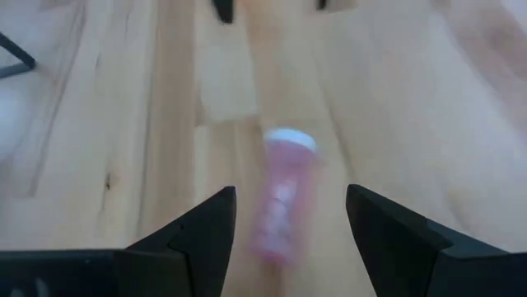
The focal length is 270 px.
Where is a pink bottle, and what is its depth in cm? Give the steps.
Location: (291, 145)
Endpoints: (278, 263), (292, 129)
Span in pixels = sqrt((292 - 278)^2 + (263 - 129)^2) = 135 px
Real span ≈ 7.6 cm
Depth = focal length * real span / span in pixels = 270 * 7.6 / 135 = 15.2 cm
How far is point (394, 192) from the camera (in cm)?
13.7
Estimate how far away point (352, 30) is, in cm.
19.3
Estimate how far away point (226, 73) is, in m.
0.194
